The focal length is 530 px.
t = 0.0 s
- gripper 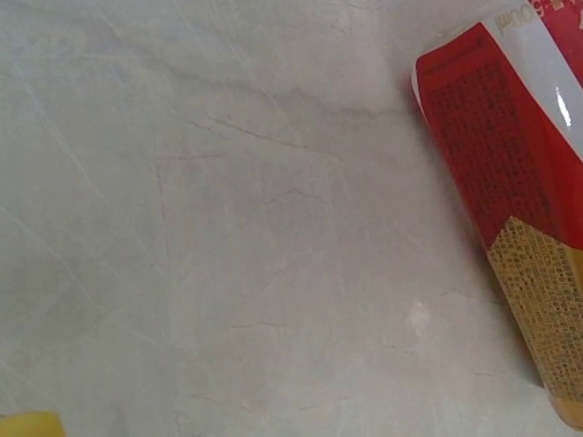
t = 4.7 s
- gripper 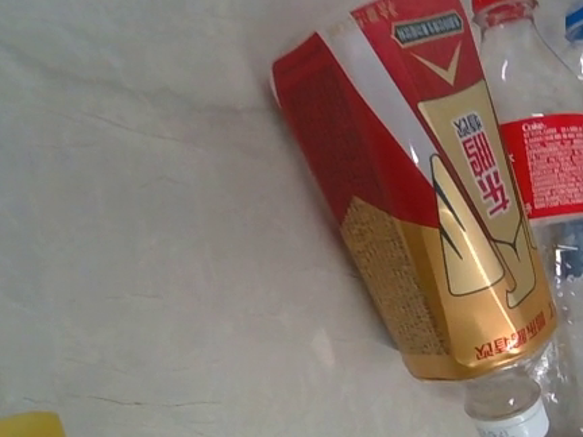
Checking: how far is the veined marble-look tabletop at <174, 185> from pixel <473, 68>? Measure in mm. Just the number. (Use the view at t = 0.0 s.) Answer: 89
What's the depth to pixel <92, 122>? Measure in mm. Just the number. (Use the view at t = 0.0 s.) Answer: 144
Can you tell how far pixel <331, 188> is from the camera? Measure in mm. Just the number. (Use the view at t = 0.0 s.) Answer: 171
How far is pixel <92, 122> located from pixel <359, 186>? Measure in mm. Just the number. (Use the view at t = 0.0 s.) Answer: 83
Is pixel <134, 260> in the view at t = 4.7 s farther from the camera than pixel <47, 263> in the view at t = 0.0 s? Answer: yes
